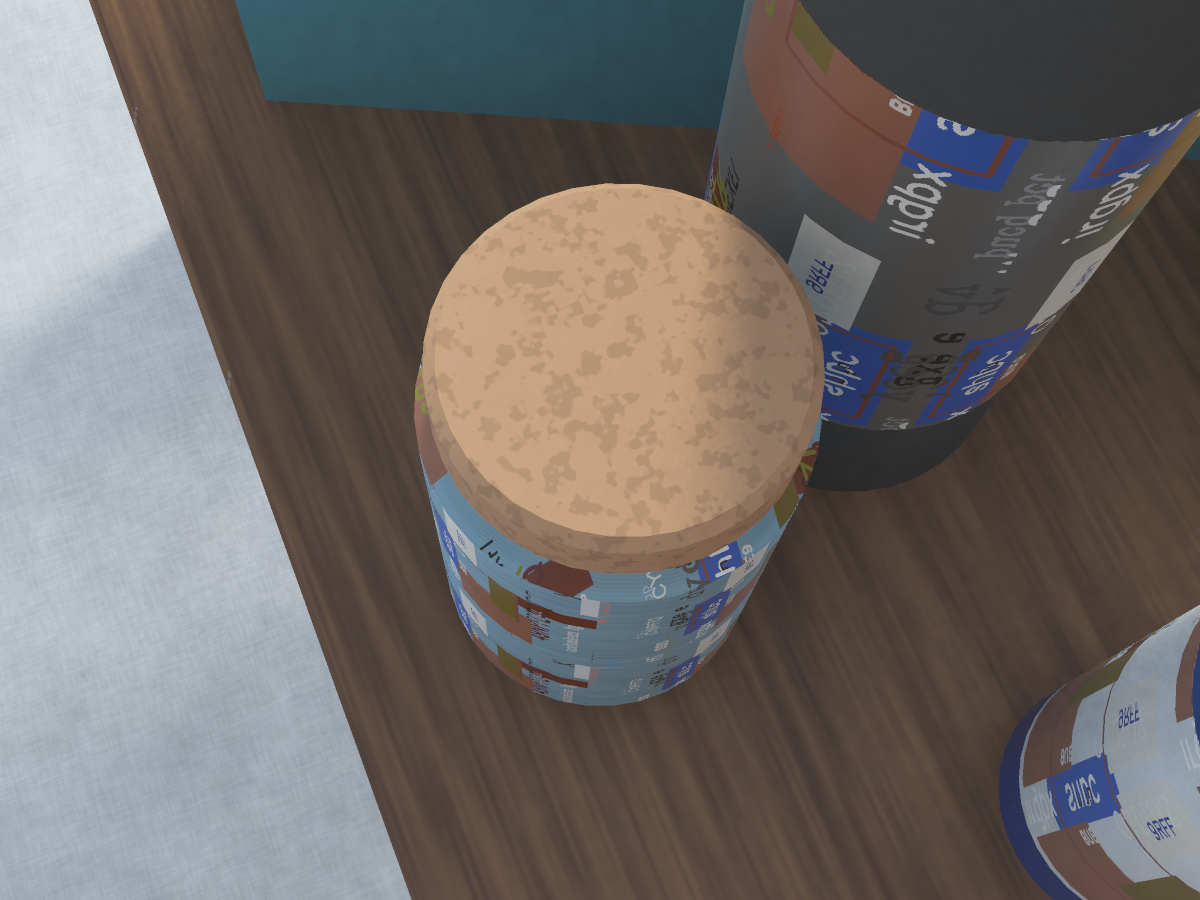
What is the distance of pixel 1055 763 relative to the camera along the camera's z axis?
0.284m

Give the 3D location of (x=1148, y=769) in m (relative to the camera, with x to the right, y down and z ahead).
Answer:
(0.089, 0.052, 0.241)

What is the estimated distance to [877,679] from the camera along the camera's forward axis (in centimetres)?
32.7

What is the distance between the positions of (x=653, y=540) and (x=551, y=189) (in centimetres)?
17.0

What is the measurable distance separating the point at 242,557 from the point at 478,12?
0.992m

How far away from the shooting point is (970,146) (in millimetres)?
205

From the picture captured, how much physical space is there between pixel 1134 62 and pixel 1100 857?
0.506 ft

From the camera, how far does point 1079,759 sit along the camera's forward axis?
0.272 meters

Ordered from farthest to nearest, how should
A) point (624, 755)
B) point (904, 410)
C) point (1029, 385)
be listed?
point (1029, 385) → point (624, 755) → point (904, 410)

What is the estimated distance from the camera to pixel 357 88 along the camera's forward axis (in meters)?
0.365

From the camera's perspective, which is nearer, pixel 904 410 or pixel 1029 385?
pixel 904 410

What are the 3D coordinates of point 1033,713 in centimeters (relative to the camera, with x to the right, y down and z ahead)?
(9.2, 5.6, 31.7)

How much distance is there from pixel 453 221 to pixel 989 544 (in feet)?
0.487

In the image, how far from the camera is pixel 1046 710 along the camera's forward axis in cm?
30.4

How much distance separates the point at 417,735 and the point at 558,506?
0.395ft

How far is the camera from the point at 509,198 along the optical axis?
36.5 cm

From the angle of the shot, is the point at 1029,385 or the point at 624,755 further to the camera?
the point at 1029,385

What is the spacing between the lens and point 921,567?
0.337m

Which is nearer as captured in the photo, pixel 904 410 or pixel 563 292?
pixel 563 292

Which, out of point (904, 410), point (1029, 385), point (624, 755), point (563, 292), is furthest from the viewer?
point (1029, 385)

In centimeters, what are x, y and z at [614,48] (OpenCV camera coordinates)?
(0.3, -9.3, 34.5)

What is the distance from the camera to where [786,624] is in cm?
33.1

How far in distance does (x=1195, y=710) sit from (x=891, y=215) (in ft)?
0.288
